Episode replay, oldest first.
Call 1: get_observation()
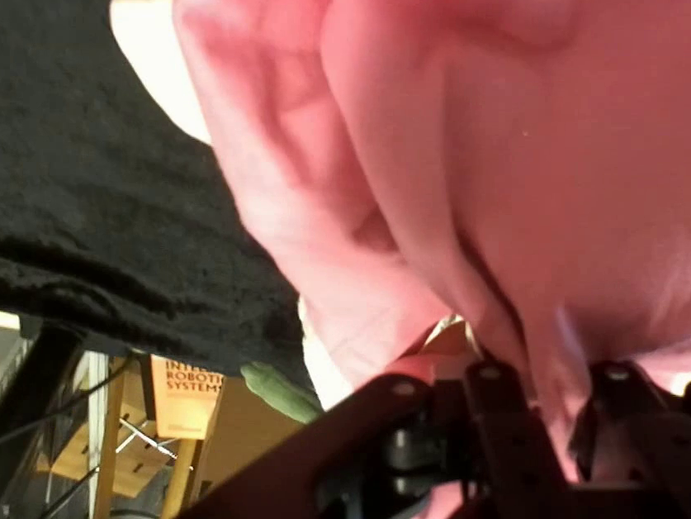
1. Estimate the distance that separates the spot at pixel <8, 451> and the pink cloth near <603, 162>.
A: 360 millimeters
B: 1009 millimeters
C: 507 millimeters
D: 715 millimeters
A
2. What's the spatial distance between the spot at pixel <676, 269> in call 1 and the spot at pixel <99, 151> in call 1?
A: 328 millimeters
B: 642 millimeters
A
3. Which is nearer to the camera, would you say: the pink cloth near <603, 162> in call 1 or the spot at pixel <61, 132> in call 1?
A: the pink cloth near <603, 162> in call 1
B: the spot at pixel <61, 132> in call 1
A
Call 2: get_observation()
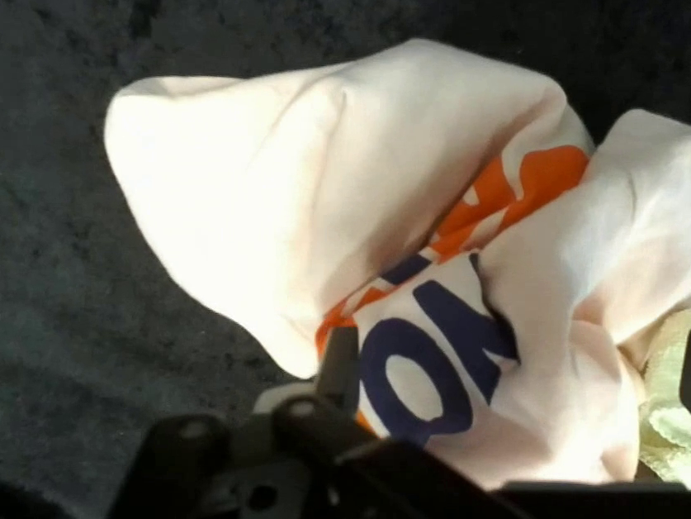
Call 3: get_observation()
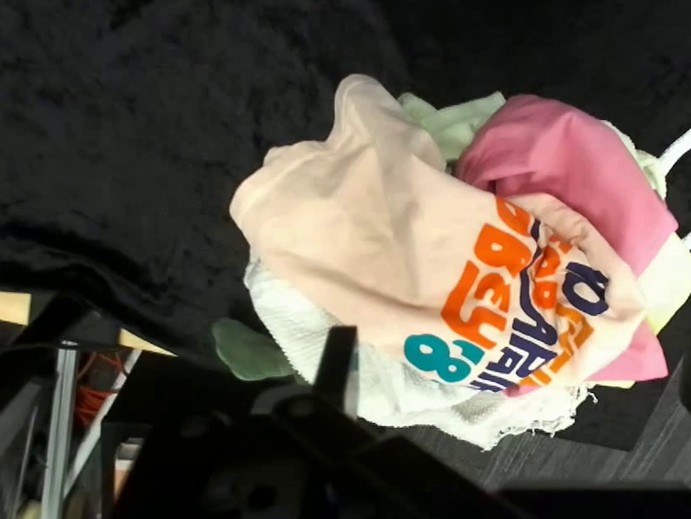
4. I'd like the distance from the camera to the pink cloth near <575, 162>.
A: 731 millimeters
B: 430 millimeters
B
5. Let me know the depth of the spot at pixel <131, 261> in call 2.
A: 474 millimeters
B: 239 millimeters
B
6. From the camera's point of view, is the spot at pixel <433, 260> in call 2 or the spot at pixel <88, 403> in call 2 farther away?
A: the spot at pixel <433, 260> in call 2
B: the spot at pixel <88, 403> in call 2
B
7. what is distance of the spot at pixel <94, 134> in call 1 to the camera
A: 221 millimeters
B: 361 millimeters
B
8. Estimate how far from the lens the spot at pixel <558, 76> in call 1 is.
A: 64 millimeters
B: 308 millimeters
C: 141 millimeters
C
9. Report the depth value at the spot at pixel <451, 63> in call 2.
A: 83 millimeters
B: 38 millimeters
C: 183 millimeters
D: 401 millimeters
C
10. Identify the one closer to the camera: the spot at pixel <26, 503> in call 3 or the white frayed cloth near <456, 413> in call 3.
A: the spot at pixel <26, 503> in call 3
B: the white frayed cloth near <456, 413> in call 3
B
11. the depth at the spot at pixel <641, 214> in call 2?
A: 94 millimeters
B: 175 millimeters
B
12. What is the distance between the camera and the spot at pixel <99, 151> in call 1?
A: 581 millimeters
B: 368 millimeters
B
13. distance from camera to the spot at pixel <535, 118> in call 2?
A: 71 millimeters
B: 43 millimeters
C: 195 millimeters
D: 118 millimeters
C
